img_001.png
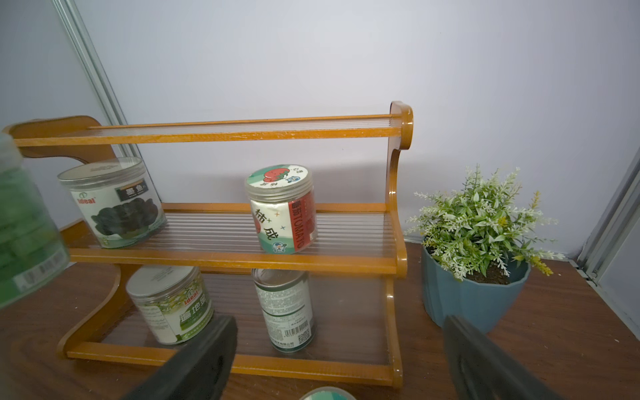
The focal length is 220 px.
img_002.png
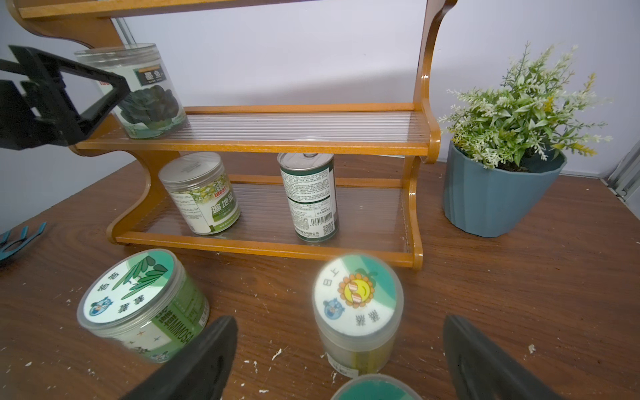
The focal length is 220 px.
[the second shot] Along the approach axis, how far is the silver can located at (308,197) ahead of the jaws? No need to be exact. 21 cm
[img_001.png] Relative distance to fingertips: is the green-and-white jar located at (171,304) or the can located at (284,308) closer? the can
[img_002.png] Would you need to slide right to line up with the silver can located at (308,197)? no
